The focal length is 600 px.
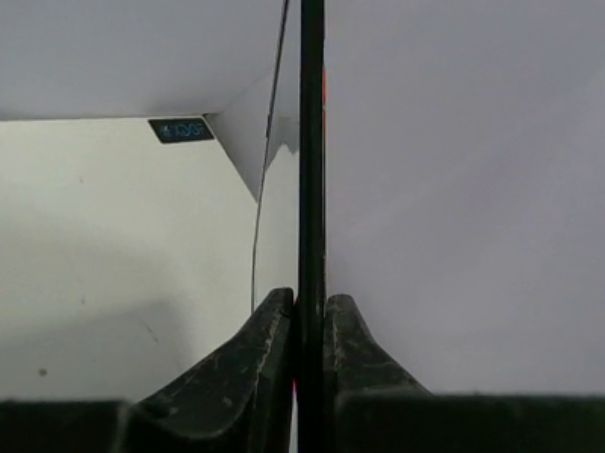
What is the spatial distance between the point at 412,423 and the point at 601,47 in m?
0.701

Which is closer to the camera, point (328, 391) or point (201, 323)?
point (328, 391)

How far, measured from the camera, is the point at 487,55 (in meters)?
0.677

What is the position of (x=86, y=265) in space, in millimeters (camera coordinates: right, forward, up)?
(-187, 525, -34)

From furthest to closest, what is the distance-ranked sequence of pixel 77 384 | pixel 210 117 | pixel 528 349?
pixel 210 117 → pixel 528 349 → pixel 77 384

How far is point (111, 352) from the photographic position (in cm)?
49.6

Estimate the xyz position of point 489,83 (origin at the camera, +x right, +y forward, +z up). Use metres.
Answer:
(0.218, 0.682, 0.166)

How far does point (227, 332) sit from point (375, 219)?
26.4cm

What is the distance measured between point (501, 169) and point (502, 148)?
0.025 meters

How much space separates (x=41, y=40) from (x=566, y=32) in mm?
522

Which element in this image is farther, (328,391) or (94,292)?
(94,292)

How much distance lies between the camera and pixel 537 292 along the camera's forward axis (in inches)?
27.65

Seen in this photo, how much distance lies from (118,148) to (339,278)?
33.8 centimetres

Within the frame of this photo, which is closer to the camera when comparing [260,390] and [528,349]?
[260,390]

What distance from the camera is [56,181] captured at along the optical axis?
549mm

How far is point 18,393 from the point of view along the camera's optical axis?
420 millimetres

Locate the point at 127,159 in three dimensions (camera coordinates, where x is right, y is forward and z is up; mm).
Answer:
(-184, 639, 71)

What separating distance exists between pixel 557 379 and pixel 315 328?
69.3 centimetres

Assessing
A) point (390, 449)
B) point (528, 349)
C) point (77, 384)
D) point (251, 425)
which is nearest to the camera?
point (390, 449)

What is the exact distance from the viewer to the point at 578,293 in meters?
0.682

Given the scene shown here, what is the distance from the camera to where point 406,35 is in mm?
713

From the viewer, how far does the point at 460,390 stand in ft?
2.523

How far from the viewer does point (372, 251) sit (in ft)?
2.575
